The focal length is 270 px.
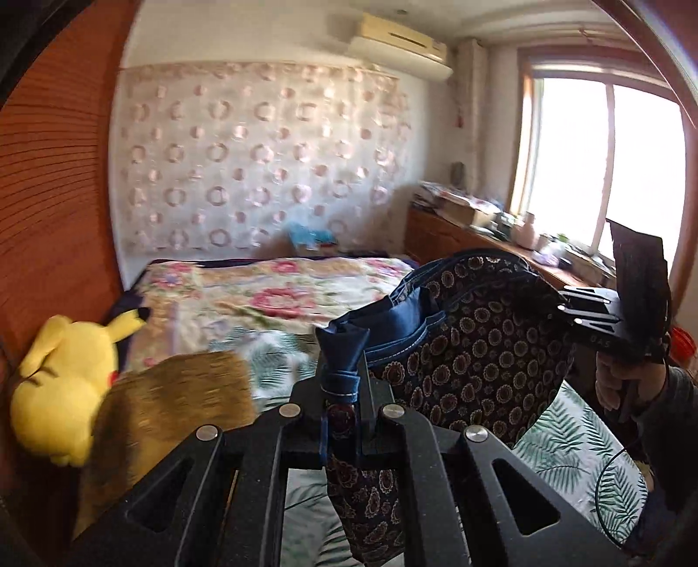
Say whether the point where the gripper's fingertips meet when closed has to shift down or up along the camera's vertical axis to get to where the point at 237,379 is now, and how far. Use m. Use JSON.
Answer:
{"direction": "down", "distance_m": 0.056}

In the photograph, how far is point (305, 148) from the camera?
1686 millimetres

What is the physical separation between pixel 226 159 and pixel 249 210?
403 mm

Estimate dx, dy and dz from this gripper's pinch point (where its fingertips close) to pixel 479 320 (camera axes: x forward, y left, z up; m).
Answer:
(0.029, -0.089, 0.018)

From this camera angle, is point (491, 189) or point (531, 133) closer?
point (531, 133)

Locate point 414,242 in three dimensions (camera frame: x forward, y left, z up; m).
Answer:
(2.181, -0.603, 0.433)

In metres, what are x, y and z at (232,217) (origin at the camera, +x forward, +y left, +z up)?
(1.733, 0.770, 0.537)

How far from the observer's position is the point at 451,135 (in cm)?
194.7

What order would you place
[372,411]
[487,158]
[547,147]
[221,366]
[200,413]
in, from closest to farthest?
[372,411], [200,413], [221,366], [547,147], [487,158]

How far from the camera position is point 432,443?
6.1 centimetres

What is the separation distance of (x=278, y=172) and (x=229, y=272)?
90.7 cm

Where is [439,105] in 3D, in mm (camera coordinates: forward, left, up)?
(1787, -834, 1616)

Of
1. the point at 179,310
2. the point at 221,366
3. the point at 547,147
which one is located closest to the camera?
the point at 221,366

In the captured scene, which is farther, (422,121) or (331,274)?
(422,121)

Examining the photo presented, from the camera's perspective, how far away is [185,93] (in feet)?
3.907

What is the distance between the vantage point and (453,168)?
2081 mm

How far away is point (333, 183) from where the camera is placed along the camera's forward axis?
6.159ft

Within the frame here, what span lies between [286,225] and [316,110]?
88.6 cm

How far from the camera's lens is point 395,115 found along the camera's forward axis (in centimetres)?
174.2

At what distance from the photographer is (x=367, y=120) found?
5.593ft

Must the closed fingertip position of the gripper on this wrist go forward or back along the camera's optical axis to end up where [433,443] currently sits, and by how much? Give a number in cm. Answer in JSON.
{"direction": "back", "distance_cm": 6.9}

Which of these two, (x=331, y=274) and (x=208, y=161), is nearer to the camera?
(x=331, y=274)

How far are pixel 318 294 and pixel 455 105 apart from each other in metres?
2.116

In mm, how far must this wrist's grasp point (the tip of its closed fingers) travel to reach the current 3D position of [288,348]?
633

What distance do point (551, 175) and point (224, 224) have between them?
7.756 feet

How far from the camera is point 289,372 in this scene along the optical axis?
2.126 ft

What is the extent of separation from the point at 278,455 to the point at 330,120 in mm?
2028
